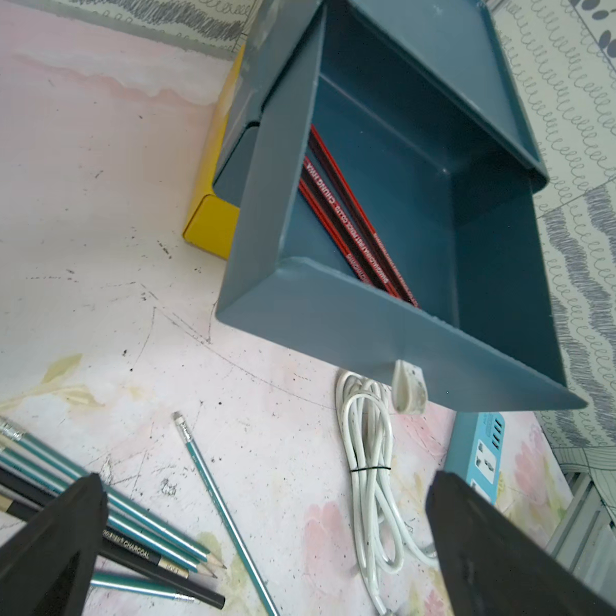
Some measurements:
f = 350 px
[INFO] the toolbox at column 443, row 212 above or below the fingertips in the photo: above
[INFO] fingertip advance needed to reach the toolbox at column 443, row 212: 8.8 inches
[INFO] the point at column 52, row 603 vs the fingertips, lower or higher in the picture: lower
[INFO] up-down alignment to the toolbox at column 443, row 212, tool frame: 0.8 inches up
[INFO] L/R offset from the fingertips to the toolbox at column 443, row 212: 5.7 inches to the right
